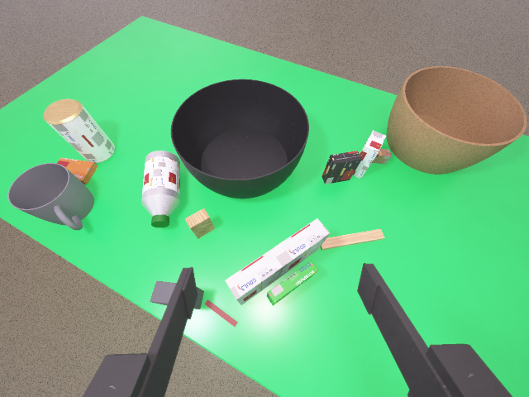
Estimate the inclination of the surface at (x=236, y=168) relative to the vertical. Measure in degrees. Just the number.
90
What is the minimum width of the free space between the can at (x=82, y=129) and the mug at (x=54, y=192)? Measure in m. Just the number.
0.058
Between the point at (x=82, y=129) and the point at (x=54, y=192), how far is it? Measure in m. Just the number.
0.141
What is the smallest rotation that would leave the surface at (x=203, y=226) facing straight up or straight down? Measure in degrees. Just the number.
89
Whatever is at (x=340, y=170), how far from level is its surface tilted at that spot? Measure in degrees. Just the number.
90
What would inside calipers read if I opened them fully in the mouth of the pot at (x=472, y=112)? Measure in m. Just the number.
0.216
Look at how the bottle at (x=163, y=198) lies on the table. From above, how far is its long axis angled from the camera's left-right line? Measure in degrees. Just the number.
80
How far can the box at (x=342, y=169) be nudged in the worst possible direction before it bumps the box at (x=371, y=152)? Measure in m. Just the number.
0.006
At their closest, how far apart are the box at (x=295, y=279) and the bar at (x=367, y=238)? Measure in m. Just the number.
0.044
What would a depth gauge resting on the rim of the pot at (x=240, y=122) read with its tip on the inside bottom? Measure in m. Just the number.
0.110
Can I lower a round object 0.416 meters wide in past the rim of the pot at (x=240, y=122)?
no
